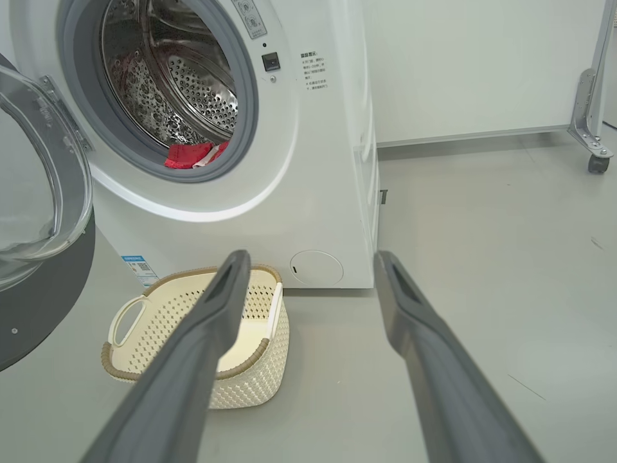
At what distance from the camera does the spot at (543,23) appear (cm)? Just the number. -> 73.5
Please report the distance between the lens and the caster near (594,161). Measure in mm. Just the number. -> 769
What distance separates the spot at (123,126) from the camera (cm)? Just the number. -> 53.5
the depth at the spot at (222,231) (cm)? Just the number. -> 57.5
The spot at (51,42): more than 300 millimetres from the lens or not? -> yes
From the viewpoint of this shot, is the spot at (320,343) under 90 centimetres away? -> yes
